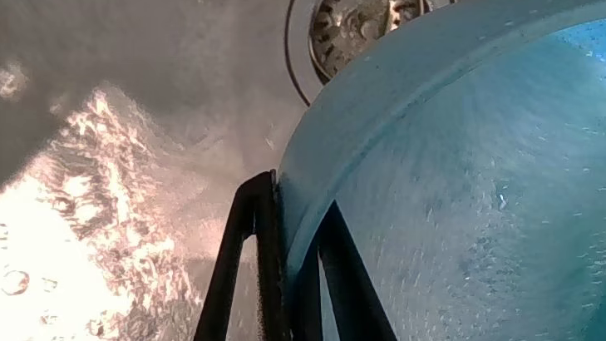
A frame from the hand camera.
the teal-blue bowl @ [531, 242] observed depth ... 15.8cm
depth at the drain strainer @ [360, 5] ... 33.6cm
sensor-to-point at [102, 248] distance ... 29.2cm
